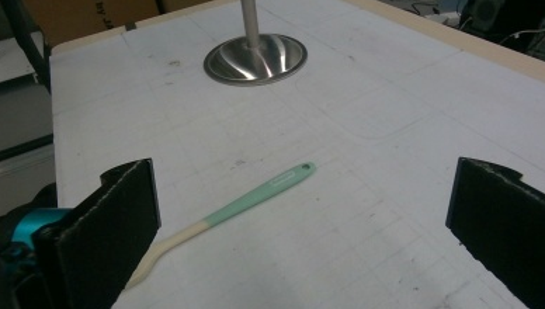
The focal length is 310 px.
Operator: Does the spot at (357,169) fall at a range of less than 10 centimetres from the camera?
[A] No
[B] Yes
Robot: [A] No
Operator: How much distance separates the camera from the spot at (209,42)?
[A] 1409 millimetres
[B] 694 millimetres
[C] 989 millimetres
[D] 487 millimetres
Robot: [D] 487 millimetres
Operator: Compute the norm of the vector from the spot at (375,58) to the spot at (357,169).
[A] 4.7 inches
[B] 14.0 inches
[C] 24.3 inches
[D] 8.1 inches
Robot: [D] 8.1 inches
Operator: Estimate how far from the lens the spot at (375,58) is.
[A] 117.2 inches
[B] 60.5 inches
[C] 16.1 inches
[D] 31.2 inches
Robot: [C] 16.1 inches
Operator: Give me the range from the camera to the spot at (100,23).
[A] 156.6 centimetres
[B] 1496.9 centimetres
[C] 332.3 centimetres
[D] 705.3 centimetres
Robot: [A] 156.6 centimetres
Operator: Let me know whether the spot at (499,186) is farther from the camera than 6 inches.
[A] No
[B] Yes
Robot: [A] No
